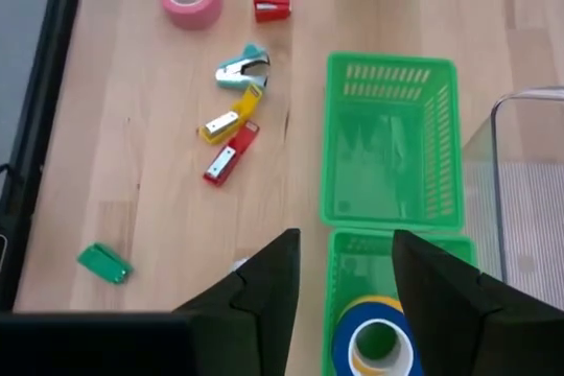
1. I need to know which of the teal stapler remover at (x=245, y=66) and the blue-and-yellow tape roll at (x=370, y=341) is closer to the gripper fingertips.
blue-and-yellow tape roll
